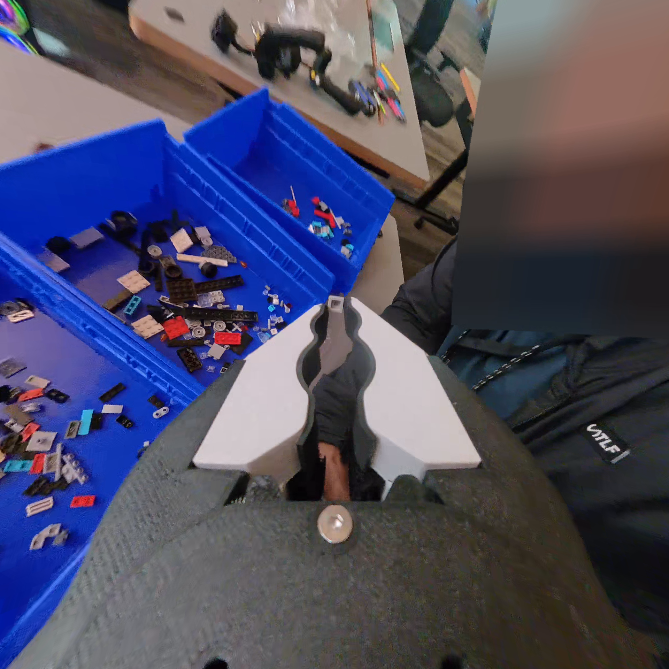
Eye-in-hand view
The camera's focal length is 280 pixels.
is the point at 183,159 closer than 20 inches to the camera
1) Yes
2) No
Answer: 1) Yes
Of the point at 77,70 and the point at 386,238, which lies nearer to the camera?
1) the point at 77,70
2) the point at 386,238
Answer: 2) the point at 386,238
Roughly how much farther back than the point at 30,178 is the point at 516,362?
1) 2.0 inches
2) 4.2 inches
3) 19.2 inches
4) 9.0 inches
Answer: 2) 4.2 inches
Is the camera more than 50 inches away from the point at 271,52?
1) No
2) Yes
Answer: 1) No
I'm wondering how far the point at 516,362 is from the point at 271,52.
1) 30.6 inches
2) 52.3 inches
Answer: 1) 30.6 inches
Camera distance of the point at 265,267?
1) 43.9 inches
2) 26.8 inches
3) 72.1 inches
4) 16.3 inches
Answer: 4) 16.3 inches
